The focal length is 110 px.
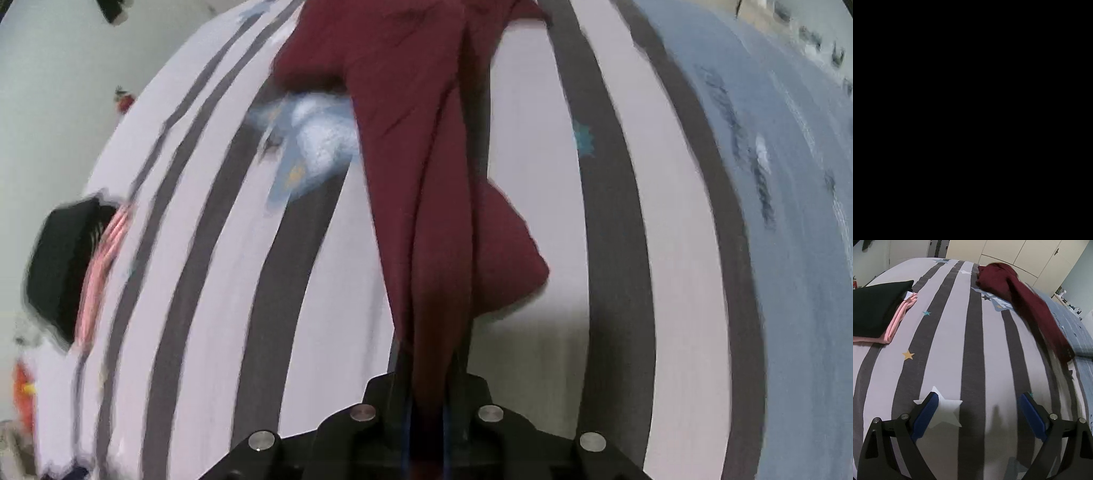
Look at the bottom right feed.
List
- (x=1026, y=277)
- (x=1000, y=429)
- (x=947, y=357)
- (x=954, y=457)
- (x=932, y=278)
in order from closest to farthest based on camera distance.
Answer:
(x=954, y=457) → (x=1000, y=429) → (x=947, y=357) → (x=932, y=278) → (x=1026, y=277)

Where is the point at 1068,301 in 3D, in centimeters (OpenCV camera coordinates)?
(125.5, -79.1, 95.4)

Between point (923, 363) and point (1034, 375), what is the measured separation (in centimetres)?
23.6

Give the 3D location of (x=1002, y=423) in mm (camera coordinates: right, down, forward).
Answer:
(48, 107, 166)

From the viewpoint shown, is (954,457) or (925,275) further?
(925,275)

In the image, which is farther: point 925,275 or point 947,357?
point 925,275

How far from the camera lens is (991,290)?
351mm

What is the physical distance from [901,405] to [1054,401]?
1.061 ft

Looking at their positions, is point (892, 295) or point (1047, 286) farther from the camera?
point (1047, 286)

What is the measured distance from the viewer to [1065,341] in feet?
0.85

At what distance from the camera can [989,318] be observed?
0.29 metres

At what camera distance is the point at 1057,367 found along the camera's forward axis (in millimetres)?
279

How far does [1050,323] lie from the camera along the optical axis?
0.26 meters

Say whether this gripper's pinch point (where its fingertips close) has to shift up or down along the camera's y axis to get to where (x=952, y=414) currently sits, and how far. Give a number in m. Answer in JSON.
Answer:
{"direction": "down", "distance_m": 0.046}

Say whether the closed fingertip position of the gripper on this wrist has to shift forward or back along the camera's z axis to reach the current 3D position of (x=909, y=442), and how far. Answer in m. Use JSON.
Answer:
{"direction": "back", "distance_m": 0.086}

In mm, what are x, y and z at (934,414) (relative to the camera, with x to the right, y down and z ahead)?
(-57, 81, 148)

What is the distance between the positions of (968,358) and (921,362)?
3.41 inches

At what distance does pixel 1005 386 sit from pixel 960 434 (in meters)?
0.12

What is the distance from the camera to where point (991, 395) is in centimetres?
18.7

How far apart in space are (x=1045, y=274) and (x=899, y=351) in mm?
1620

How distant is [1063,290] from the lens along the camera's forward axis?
0.97 meters

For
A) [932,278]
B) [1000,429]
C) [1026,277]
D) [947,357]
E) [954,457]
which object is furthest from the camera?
[1026,277]

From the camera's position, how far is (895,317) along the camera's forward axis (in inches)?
7.17

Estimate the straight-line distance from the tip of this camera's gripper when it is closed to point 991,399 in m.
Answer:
0.07

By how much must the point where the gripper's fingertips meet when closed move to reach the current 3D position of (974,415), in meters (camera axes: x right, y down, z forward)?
(-0.005, 0.051, 0.034)

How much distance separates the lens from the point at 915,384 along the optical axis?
16.3 cm

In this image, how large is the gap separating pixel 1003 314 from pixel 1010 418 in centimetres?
28.0
